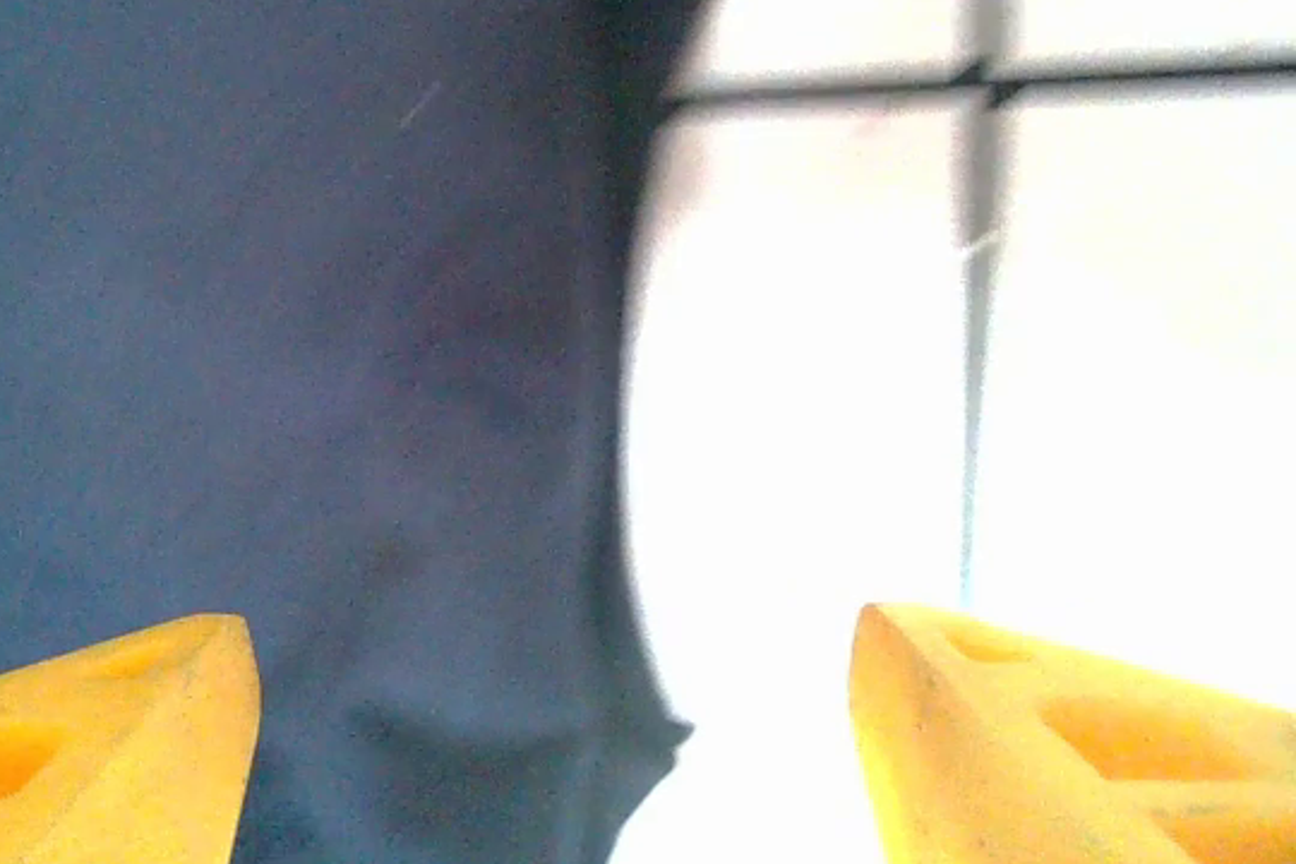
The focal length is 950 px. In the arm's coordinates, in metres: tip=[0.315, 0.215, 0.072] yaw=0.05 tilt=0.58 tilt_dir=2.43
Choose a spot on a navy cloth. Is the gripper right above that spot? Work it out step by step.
Navy cloth: at (217, 66)
Where the gripper would land: (714, 501)
Error right in the picture ≈ -0.092 m
Error up in the picture ≈ 0.076 m
Picture right, in the arm's axes = (cos(yaw), sin(yaw)) = (cos(0.05), sin(0.05)) = (0.999, 0.050)
Picture up, in the arm's axes = (-sin(yaw), cos(yaw)) = (-0.050, 0.999)
Move = error right · picture right + error up · picture up = -0.092 · (0.999, 0.050) + 0.076 · (-0.050, 0.999) = (-0.096, 0.071) m
New position = tip + move = (0.315, 0.215) + (-0.096, 0.071) = (0.219, 0.286) m
Length of the move = √((-0.096)² + 0.071²) = 0.119 m
Lined up (within 0.02 m)? 0.119 ≥ 0.02, so no
